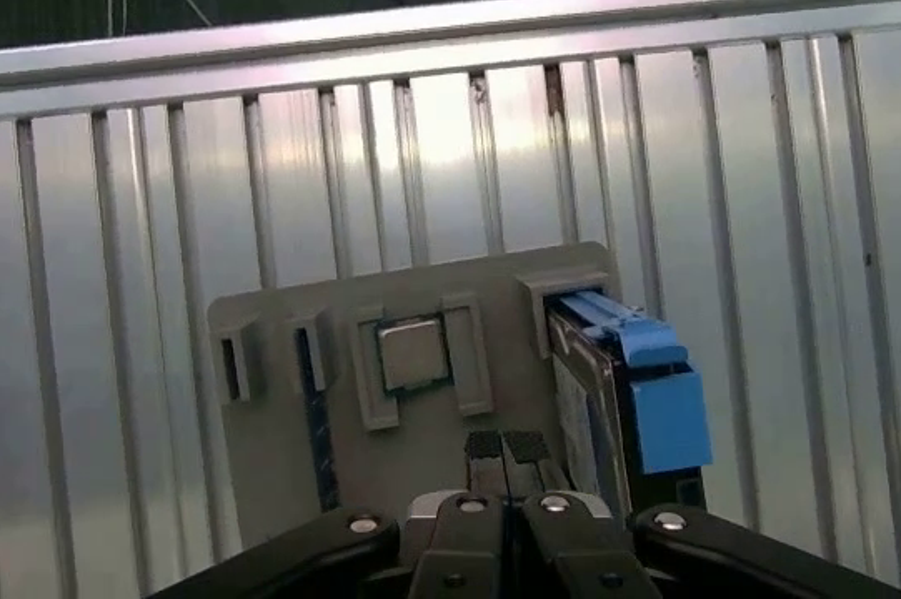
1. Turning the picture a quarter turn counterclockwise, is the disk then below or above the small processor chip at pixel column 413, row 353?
Above.
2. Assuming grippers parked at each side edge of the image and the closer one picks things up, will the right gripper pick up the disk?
Yes.
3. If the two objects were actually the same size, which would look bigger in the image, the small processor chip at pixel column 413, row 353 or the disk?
The disk.
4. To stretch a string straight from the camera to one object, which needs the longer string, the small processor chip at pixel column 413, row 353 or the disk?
The small processor chip.
